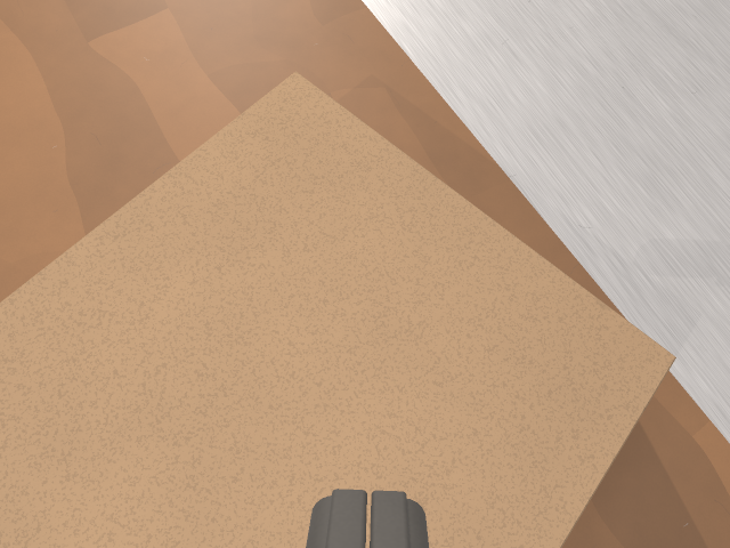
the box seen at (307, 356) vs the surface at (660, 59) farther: The surface at (660, 59)
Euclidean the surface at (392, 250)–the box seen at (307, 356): 6.5 cm
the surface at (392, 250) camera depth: 27.2 cm
